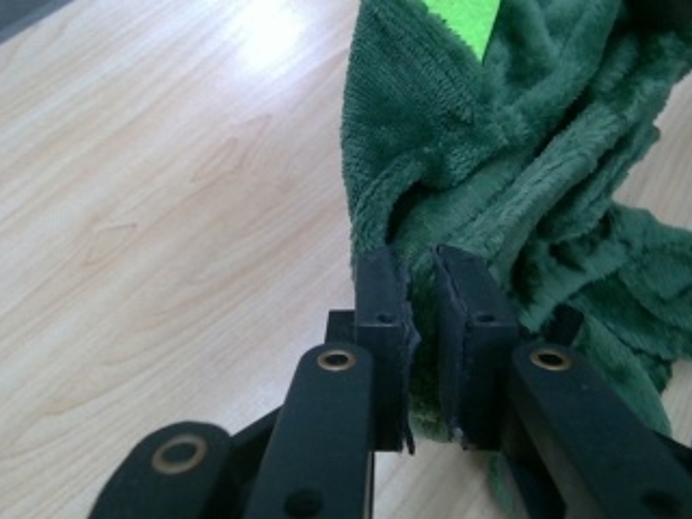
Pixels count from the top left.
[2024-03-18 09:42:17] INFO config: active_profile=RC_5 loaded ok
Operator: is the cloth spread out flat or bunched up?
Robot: the cloth is bunched up and wrinkled.
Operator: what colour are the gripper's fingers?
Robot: the gripper's fingers are black.
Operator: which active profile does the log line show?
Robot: the log line shows the active profile as RC_5.
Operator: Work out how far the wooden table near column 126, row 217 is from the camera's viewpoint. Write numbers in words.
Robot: two hundred fifty-six millimetres
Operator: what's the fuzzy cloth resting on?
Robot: it's resting on a light wood-grain surface.
